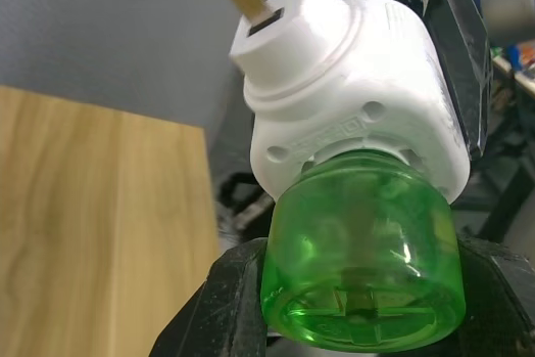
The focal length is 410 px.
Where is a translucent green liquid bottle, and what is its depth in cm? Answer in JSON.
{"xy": [359, 263], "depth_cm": 7.1}
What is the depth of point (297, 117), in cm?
9.0
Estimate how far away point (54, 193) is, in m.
0.38
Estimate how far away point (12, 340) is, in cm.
28.4
